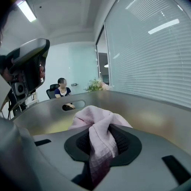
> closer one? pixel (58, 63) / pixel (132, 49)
pixel (132, 49)
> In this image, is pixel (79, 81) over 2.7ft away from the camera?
yes
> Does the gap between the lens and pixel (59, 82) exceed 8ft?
no
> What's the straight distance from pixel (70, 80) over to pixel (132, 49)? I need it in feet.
6.1ft
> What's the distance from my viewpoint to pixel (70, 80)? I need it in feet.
5.9ft
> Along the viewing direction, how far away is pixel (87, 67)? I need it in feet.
5.8ft
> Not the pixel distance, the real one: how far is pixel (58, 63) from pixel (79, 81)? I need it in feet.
3.2ft
